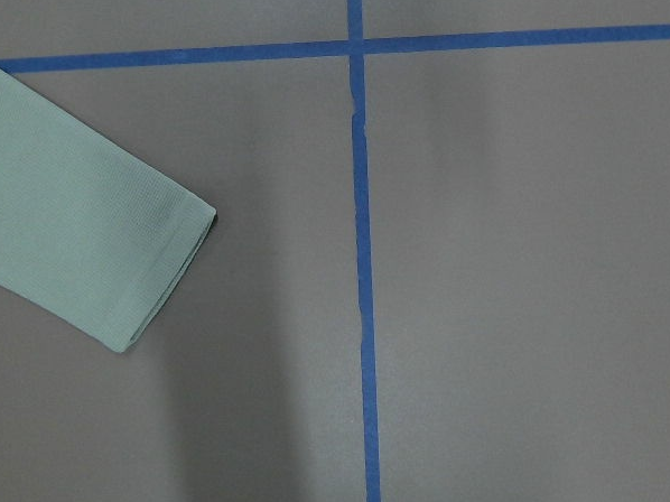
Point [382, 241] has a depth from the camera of 36.1 centimeters.
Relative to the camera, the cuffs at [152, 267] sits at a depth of 36.7 centimeters.
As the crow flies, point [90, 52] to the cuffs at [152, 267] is 15.4 centimeters.
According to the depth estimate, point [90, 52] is 35.7 centimeters from the camera.
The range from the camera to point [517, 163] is 35.3 centimeters.
